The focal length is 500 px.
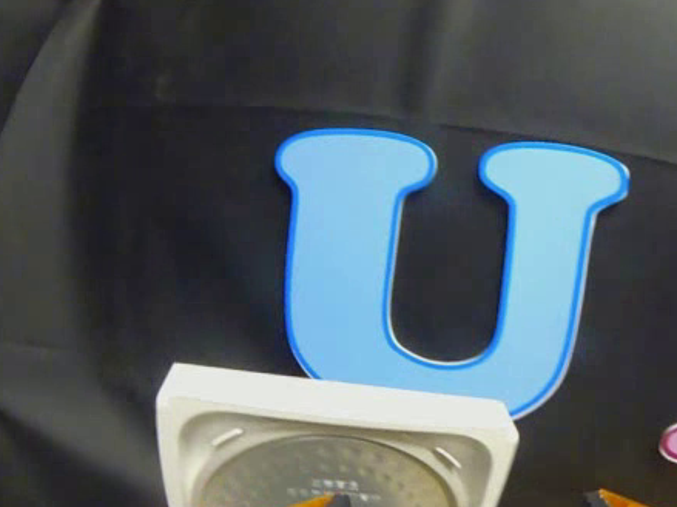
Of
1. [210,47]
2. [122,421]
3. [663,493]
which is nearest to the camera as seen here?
[663,493]

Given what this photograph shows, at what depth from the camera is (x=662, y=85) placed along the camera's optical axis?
35.8 cm

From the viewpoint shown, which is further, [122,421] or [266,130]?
[122,421]

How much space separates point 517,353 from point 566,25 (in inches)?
14.41

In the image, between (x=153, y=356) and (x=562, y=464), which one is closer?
(x=562, y=464)

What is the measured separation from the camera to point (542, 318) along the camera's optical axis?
407 mm

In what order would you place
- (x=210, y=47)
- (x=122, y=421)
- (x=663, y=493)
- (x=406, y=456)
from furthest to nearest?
(x=122, y=421), (x=210, y=47), (x=663, y=493), (x=406, y=456)

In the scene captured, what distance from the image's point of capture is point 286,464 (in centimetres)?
30.6

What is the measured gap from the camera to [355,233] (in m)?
0.47

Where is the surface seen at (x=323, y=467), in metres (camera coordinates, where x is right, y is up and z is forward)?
(-0.018, -0.163, 0.308)

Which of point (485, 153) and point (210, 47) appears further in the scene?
point (210, 47)

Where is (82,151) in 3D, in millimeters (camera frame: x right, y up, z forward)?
(-384, 166, 643)

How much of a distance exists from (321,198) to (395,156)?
86 millimetres

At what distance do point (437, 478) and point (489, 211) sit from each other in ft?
0.86

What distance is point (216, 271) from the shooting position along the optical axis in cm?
54.8

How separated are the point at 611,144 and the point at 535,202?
3.71 inches

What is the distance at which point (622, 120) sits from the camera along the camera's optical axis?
37.5 centimetres

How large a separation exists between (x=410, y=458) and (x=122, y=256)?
0.48 m

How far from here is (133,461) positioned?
635 millimetres

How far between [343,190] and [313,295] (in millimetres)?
120

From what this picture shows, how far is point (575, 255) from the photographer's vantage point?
0.39 metres

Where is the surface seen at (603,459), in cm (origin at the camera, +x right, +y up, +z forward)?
(25.0, -23.4, 39.3)

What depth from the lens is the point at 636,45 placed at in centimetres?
36.7
